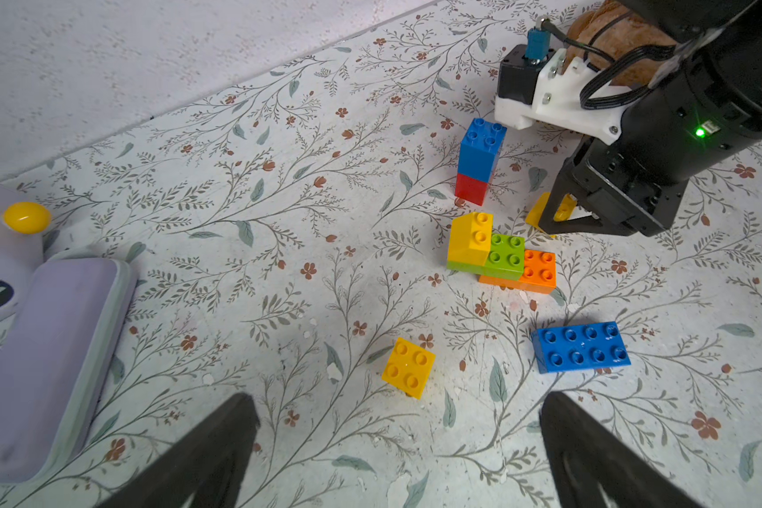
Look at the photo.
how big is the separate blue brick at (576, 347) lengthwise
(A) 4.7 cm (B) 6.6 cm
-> (B) 6.6 cm
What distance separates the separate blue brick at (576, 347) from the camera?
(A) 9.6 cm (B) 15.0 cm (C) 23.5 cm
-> (C) 23.5 cm
